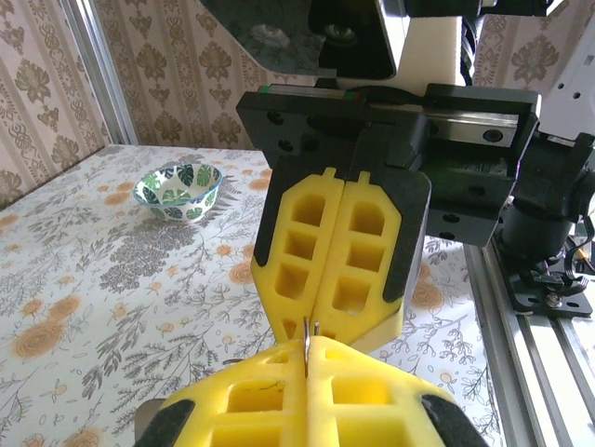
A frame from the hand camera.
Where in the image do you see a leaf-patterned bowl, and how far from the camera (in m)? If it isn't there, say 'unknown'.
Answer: x=178, y=191, 0.560 m
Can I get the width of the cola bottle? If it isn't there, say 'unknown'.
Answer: unknown
